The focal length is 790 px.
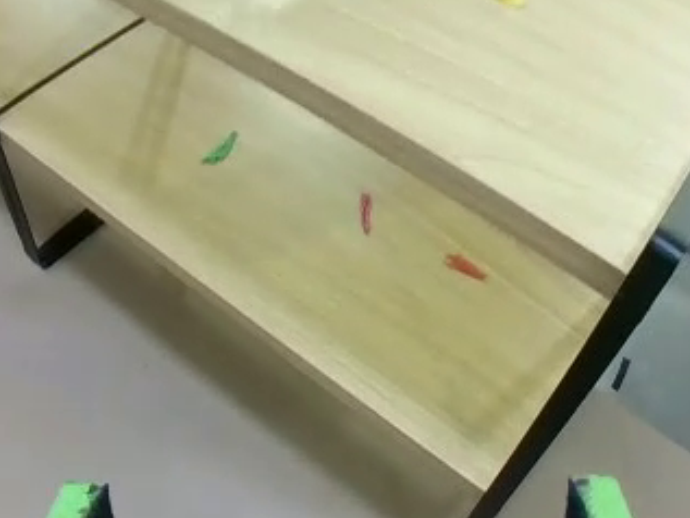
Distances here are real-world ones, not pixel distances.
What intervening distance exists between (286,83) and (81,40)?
1.124 feet

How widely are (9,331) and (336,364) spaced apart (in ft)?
1.033

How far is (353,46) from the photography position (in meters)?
0.274

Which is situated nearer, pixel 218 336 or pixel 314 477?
pixel 314 477

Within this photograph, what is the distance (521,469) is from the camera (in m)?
0.316

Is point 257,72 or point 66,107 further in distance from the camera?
point 66,107

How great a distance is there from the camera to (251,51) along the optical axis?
27.2 centimetres

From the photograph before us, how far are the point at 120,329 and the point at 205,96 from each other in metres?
0.197

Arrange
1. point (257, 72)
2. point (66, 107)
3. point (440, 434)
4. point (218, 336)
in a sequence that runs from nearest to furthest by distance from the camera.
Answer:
point (257, 72), point (440, 434), point (66, 107), point (218, 336)

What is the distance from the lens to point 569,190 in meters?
0.241

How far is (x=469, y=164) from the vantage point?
0.801ft

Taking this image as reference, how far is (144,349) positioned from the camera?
1.900 ft

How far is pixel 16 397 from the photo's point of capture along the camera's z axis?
54.4cm

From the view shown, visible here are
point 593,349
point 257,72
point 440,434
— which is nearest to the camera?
point 593,349

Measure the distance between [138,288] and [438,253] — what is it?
0.274 metres

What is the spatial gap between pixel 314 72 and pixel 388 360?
18.4cm

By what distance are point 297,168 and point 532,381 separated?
192 millimetres

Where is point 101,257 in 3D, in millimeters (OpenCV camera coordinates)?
(-201, -2, 627)

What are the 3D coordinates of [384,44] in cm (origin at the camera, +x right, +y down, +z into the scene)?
(1.5, -7.7, 27.7)

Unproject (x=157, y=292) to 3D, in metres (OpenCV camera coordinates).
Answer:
(-0.148, 0.026, 0.611)

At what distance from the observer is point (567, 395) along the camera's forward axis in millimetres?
264

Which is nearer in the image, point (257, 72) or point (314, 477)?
point (257, 72)

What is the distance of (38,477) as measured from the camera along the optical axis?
0.509 m
